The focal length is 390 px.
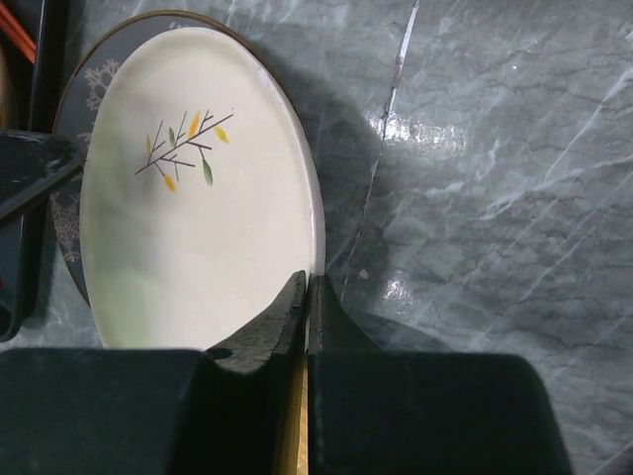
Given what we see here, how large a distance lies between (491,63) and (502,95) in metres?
0.015

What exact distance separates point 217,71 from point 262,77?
37mm

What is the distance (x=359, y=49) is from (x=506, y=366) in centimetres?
19.6

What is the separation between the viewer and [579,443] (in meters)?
0.178

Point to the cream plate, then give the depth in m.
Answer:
[188,188], 0.211 m

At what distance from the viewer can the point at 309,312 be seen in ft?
0.362

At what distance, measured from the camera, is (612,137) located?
0.521ft

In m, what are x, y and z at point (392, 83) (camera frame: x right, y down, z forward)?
(0.034, -0.076, 0.193)

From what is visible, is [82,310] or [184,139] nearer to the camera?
[184,139]

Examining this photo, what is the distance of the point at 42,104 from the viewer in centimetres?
28.0

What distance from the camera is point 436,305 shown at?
0.198 metres

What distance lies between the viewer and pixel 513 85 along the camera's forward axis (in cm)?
17.1

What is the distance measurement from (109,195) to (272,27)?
0.148 meters

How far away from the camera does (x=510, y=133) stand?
0.572 feet

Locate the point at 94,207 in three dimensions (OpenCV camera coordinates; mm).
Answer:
(-155, -19, 260)

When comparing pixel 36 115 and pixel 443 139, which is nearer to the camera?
pixel 443 139

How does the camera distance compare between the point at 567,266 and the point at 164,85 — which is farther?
the point at 164,85

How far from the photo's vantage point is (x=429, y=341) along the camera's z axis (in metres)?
0.202
